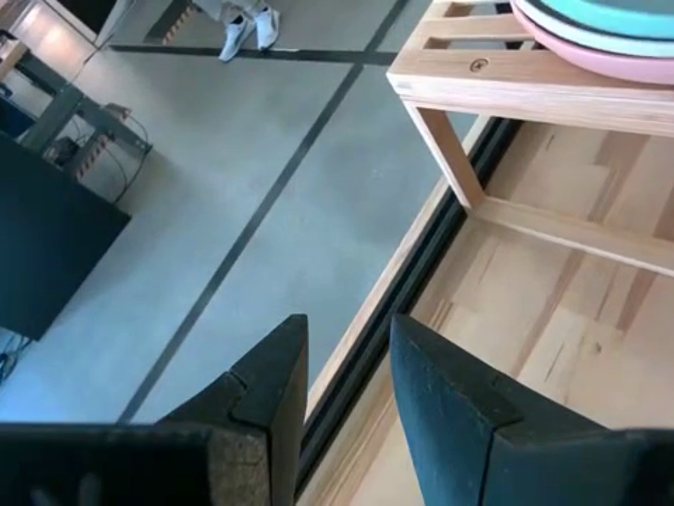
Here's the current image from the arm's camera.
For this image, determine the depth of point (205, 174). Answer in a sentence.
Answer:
The camera sees point (205, 174) at a depth of 233 cm.
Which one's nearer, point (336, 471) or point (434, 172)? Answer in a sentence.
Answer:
Between point (434, 172) and point (336, 471), the nearer to the camera turns out to be point (336, 471).
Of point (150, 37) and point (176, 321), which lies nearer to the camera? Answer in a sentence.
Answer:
Of point (150, 37) and point (176, 321), the camera is closer to point (176, 321).
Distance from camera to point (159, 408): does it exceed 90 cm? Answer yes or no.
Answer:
Yes.
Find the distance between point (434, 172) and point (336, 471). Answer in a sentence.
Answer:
Point (434, 172) and point (336, 471) sit about 133 cm from each other.
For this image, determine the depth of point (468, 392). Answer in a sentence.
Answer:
Point (468, 392) lies at roughly 7 cm from the camera.
